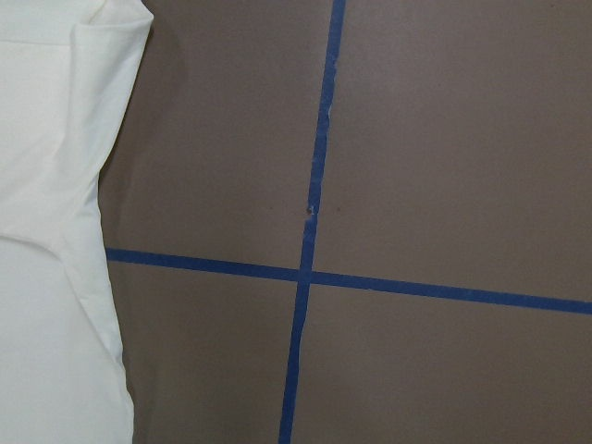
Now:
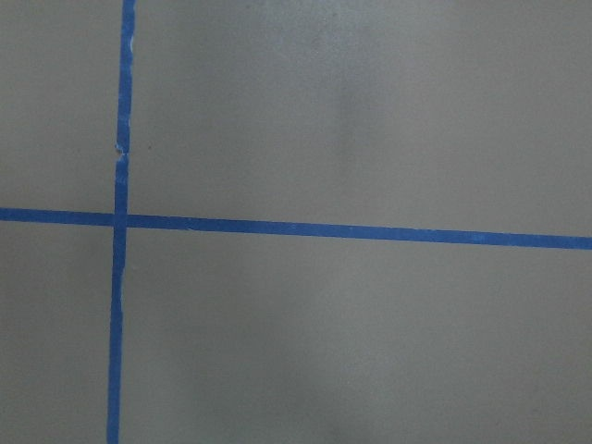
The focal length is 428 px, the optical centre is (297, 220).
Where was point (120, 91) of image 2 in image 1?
[315, 155]
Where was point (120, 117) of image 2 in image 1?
[312, 179]
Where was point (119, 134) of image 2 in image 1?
[310, 195]
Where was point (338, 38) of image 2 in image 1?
[521, 118]
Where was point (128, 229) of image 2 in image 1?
[310, 285]
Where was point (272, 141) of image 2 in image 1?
[454, 211]
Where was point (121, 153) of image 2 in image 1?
[311, 212]
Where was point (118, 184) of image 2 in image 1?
[305, 242]
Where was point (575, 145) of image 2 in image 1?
out of view
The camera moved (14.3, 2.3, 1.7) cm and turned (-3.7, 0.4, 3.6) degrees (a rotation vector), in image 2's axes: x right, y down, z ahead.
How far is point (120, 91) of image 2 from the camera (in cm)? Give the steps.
Same point in image 1: (315, 155)
Lens distortion: small
Corrected for the turn = (315, 155) rotated by (3.7, -0.4, -3.6) degrees = (307, 126)
Disparity in x = 307 - 120 = 187 px
Pixels from centre = 307 - 297 = 10 px
Depth = (focal length * move right - pixels from centre * move ahead) / disparity = (428 * 14.3 - 10 * 1.7) / 187 = (6120.4 - 17) / 187 = 6103.4 / 187 = 32.6 cm
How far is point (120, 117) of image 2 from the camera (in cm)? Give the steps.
Same point in image 1: (312, 179)
Lens distortion: small
Corrected for the turn = (312, 179) rotated by (3.7, -0.4, -3.6) degrees = (306, 150)
Disparity in x = 306 - 120 = 186 px
Pixels from centre = 306 - 297 = 9 px
Depth = (focal length * move right - pixels from centre * move ahead) / disparity = (428 * 14.3 - 9 * 1.7) / 186 = (6120.4 - 15.3) / 186 = 6105.1 / 186 = 32.8 cm
